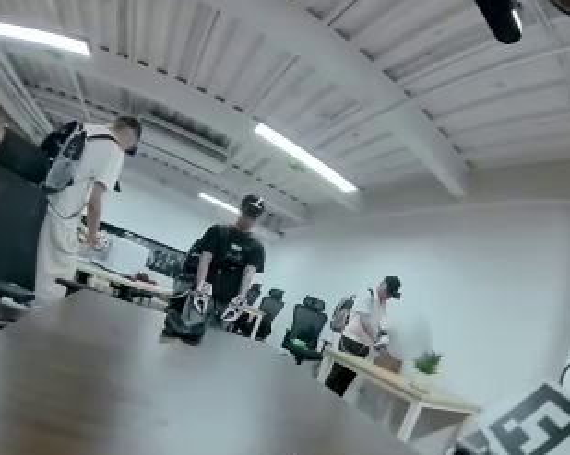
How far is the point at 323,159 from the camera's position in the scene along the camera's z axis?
383.1 cm

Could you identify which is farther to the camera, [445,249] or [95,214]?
[445,249]

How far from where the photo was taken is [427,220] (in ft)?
9.82

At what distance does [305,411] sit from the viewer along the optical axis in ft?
1.57

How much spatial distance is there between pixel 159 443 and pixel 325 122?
326.4 centimetres

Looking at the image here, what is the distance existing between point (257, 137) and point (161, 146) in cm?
163.1

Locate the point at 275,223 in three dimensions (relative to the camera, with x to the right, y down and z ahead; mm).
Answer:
(-180, -79, 5584)

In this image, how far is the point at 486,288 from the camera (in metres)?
2.10

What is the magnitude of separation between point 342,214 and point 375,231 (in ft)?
2.79

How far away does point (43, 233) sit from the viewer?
1289 mm

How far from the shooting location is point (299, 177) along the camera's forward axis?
4.48 metres

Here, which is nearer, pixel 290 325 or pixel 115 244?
pixel 115 244

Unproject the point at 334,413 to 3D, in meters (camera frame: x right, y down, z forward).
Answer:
(0.115, 0.408, 0.520)

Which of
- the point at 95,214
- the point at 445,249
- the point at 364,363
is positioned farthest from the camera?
the point at 445,249

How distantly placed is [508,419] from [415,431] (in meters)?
2.55

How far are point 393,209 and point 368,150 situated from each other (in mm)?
802

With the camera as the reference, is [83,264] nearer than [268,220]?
Yes

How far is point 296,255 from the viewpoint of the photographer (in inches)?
197.47

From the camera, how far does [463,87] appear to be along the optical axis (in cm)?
198.9

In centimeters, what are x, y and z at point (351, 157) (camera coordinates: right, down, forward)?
(80.8, -88.9, 355.8)

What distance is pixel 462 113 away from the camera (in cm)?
220.5

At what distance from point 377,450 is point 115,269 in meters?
2.03

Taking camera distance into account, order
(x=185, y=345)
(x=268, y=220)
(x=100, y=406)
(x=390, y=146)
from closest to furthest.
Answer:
(x=100, y=406) → (x=185, y=345) → (x=390, y=146) → (x=268, y=220)
